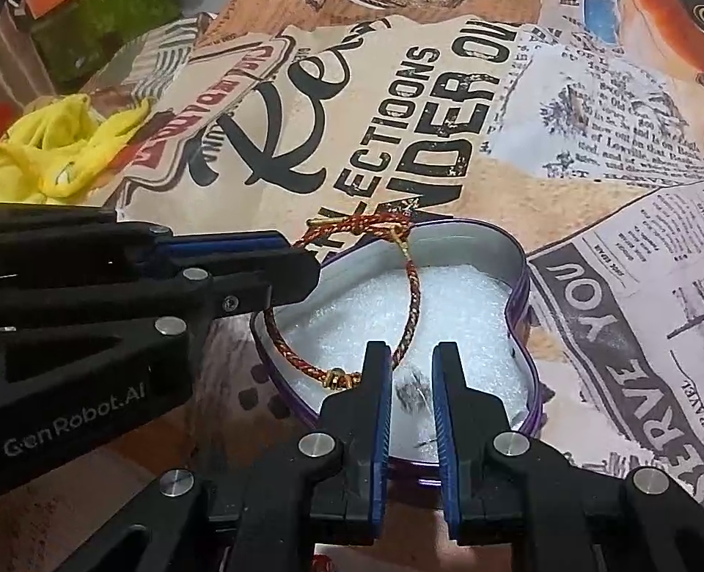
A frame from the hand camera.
### From this vantage point, how far off is the spot at pixel (428, 138)?
Roughly 25 centimetres

### What depth does the camera see the spot at pixel (89, 142) at?
Roughly 51 centimetres

### Hey, which is nearer the camera, the spot at pixel (684, 133) or the spot at pixel (575, 348)?
The spot at pixel (575, 348)

### What depth would a depth sensor at the camera report for the spot at pixel (160, 455)?
Roughly 15 centimetres

